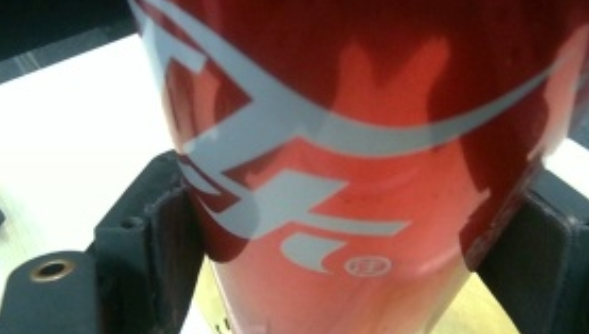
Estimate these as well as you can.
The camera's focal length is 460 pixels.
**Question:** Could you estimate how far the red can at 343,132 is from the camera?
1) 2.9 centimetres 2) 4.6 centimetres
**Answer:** 2

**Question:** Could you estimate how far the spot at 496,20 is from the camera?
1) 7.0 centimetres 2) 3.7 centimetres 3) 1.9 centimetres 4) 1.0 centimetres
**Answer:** 2

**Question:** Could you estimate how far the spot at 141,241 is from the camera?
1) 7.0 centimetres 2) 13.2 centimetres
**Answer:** 1

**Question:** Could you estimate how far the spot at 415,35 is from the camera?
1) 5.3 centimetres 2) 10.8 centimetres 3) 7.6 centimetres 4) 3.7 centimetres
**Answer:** 4

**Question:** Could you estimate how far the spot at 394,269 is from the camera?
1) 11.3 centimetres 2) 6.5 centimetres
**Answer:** 2

